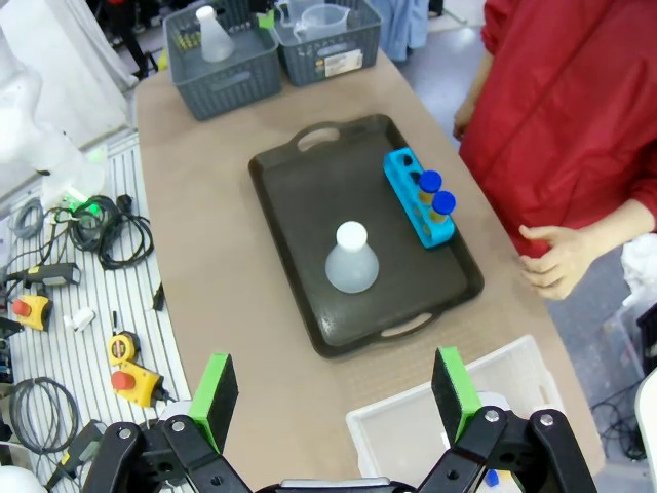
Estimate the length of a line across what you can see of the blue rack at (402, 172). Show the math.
Actual span ≈ 17.5 cm
Edge pixels: (393, 151), (443, 243)
Span in pixels = sqrt((443 - 393)^2 + (243 - 151)^2) = 105 px
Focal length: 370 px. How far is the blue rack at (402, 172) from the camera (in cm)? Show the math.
Depth = focal length * actual span / span in pixels = 370 * 17.5 / 105 = 61.7 cm
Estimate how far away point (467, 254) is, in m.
0.57
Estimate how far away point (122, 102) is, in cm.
184.5
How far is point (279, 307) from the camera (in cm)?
59.1
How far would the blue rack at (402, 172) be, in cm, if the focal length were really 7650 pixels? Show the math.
Depth = focal length * actual span / span in pixels = 7650 * 17.5 / 105 = 1275.0 cm
